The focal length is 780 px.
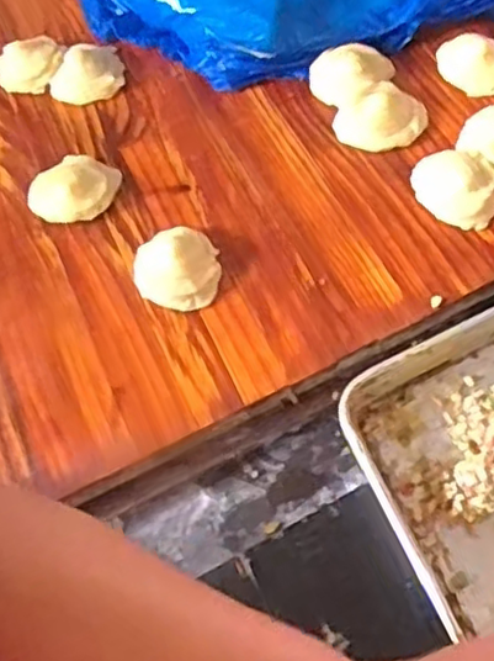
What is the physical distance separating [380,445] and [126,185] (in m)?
0.361

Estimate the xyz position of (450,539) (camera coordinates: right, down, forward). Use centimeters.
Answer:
(15.7, 15.7, 61.4)

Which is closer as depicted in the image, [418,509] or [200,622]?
[200,622]

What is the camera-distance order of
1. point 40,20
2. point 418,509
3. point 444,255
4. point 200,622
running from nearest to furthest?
point 200,622 → point 418,509 → point 444,255 → point 40,20

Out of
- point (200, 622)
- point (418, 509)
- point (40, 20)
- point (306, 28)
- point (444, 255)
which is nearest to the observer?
point (200, 622)

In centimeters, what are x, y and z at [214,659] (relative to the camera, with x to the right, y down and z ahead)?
(-1.1, 12.5, 32.4)

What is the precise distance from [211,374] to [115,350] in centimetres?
9.0

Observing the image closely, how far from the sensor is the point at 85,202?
761 millimetres

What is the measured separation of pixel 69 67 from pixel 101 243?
22.5 centimetres

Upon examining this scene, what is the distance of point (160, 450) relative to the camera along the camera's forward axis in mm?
667

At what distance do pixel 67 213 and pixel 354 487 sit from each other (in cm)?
37.4

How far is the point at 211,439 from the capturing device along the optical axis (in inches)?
26.97

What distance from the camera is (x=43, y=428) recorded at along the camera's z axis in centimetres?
68.8

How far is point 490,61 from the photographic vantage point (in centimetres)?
76.9

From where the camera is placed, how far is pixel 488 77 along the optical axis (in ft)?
2.532

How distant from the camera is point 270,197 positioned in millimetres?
765

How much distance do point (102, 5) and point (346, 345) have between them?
538 millimetres

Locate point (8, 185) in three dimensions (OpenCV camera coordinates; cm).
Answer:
(-24.6, -15.2, 81.5)

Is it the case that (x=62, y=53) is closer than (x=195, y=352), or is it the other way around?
(x=195, y=352)

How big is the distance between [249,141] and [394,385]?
310 millimetres

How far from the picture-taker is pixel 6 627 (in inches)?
13.22

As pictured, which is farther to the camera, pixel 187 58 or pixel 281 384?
pixel 187 58

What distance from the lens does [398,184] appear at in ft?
2.424
